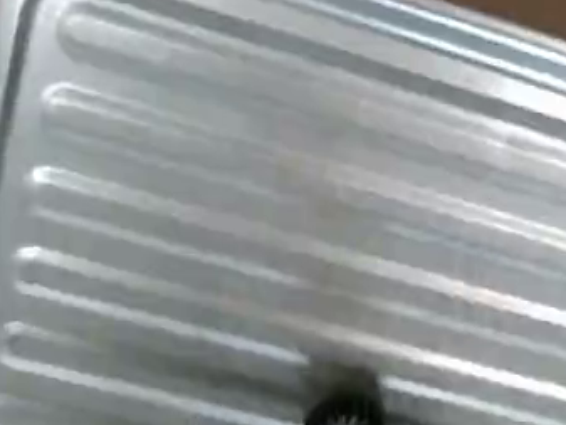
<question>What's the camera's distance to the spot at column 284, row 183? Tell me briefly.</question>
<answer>It's roughly 16.3 centimeters from the lens.</answer>
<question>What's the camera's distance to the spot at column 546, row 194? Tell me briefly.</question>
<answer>Its depth is about 15.6 centimeters.</answer>
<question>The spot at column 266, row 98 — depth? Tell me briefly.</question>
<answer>16.0 centimeters or so.</answer>
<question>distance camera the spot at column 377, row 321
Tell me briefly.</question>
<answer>The depth is 16.5 centimeters.</answer>
